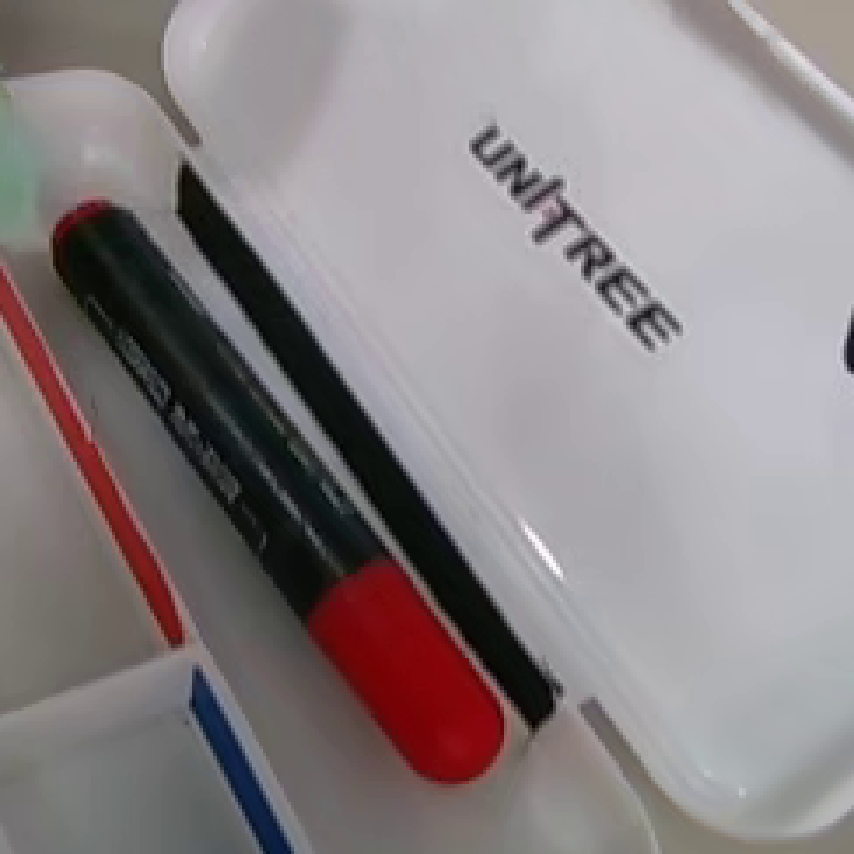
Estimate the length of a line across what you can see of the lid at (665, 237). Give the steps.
Physical span ≈ 9.4 cm
Edges: (434, 502), (812, 70)
Span in pixels = √((812 - 434)² + (502 - 70)²) = 574 px
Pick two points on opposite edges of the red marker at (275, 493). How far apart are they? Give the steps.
Physical span ≈ 1.8 cm
Edges: (236, 523), (320, 460)
Span in pixels = √((320 - 236)² + (523 - 460)²) = 105 px
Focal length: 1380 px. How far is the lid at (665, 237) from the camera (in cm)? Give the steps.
Depth = focal length · physical span / span in pixels = 1380 · 9.4 / 574 = 22.6 cm
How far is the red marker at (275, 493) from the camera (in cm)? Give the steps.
Depth = focal length · physical span / span in pixels = 1380 · 1.8 / 105 = 23.7 cm
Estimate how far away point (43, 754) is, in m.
0.197
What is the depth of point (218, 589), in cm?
23.0
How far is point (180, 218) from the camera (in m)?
0.286
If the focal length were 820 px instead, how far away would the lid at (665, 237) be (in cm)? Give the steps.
Depth = focal length · physical span / span in pixels = 820 · 9.4 / 574 = 13.4 cm
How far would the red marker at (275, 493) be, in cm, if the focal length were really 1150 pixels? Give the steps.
Depth = focal length · physical span / span in pixels = 1150 · 1.8 / 105 = 19.7 cm
